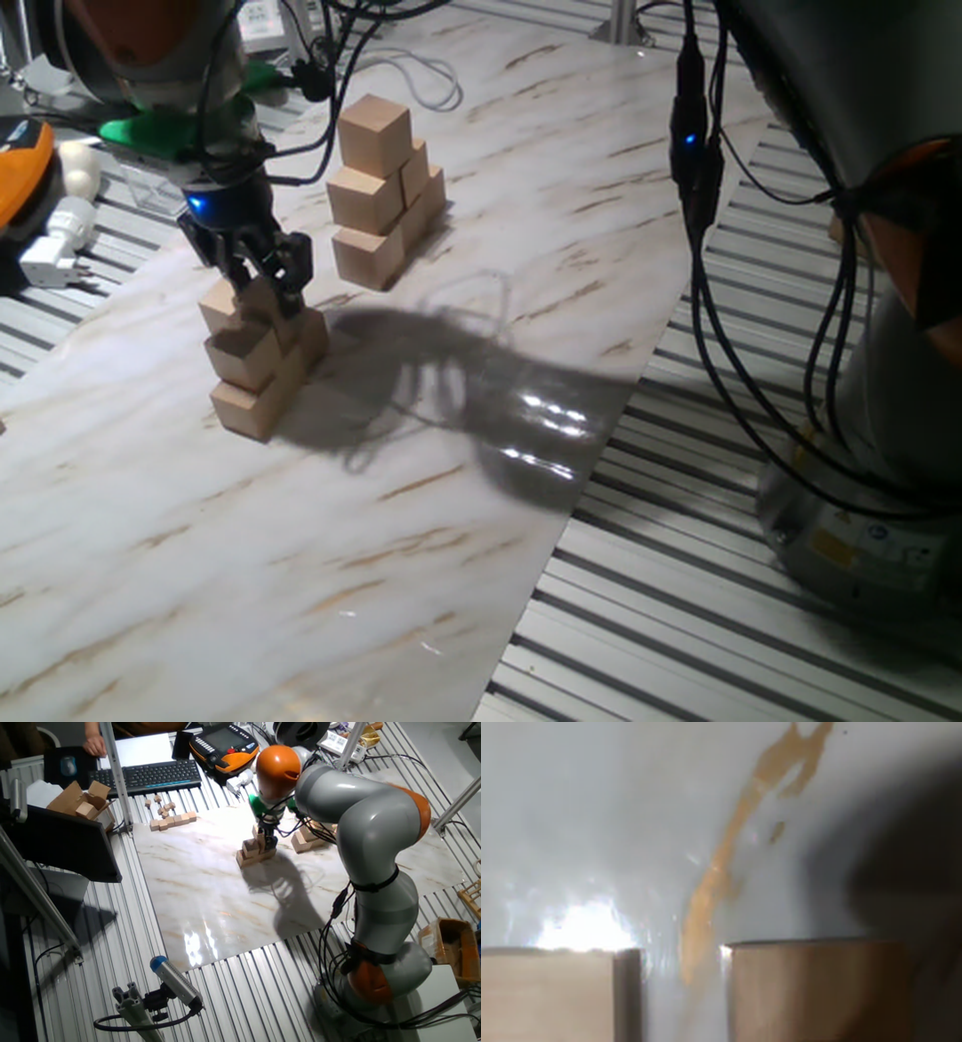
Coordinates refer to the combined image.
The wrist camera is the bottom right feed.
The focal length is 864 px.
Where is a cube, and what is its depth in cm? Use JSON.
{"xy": [819, 998], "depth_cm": 23.2}
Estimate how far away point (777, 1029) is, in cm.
23.2
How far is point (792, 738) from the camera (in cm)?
28.6
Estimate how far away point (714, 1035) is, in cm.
28.6
